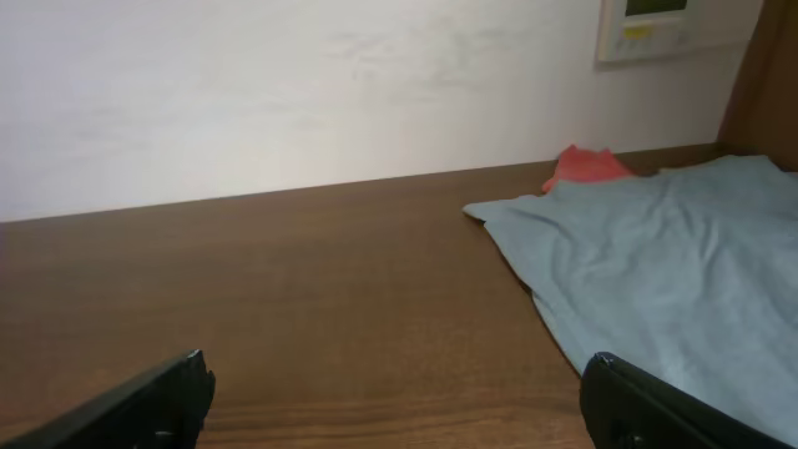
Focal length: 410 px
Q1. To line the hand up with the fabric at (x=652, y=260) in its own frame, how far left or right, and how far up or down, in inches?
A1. 9.0 to the right, then 4.2 down

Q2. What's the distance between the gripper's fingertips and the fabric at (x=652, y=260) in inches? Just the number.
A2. 13.8

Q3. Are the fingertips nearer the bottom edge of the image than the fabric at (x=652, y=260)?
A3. yes

